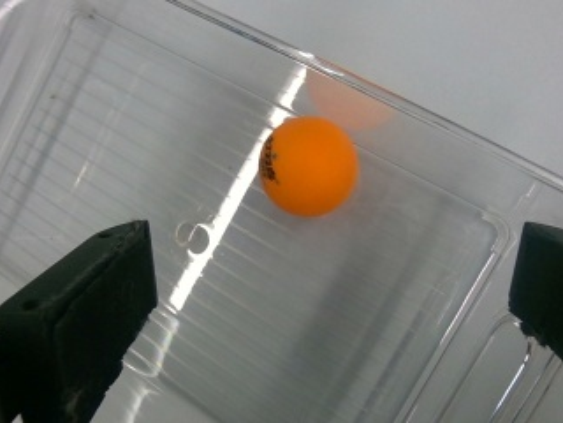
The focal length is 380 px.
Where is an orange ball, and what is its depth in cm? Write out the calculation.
Position in the image: (308, 154)
Opposite edges: (308, 117), (308, 215)
Apparent span = 215 − 117 = 98 px
True span ≈ 3.7 cm
Depth = focal length × true span ÷ apparent span = 380 × 3.7 ÷ 98 = 14.3 cm
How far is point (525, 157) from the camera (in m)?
0.160
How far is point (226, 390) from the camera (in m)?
0.183
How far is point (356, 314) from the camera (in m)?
0.172
